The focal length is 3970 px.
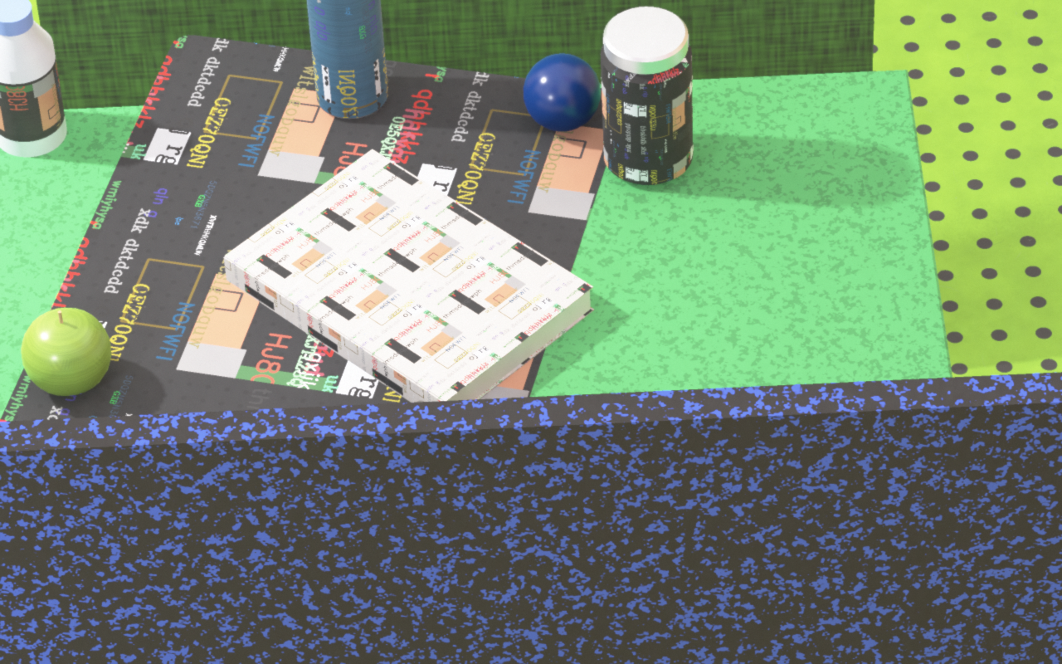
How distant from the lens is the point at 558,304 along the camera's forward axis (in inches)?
108.39

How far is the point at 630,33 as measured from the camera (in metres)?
2.802

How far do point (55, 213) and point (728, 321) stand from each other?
49.8 cm

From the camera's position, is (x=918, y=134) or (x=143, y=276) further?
(x=918, y=134)

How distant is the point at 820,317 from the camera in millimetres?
2767

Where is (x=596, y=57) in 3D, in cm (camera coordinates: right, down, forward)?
(5.5, -23.2, 336.4)

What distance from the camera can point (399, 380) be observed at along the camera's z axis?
2.718 metres

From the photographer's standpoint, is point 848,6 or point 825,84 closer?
point 825,84

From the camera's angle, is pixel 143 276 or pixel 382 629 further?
pixel 143 276

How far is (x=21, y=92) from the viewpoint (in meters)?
2.872

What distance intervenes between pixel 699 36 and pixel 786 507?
1.455 meters

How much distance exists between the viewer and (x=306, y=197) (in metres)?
2.840

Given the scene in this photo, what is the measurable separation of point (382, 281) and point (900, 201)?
381mm

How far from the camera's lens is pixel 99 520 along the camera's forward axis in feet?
6.322

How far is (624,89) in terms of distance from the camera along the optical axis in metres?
2.802

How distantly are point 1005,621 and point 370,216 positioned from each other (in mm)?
926

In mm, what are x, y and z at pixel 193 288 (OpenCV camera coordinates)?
(-239, -31, 2811)
